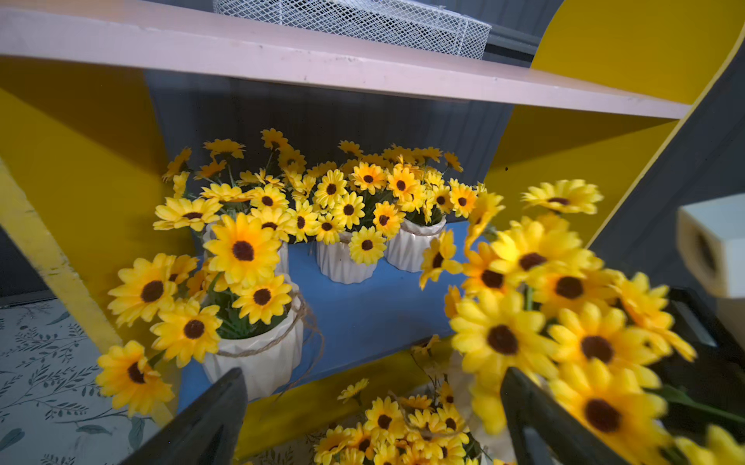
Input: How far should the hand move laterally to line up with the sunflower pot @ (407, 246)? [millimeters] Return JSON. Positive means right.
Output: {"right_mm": 51}
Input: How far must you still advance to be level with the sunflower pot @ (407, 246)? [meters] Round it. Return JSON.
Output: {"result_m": 0.26}
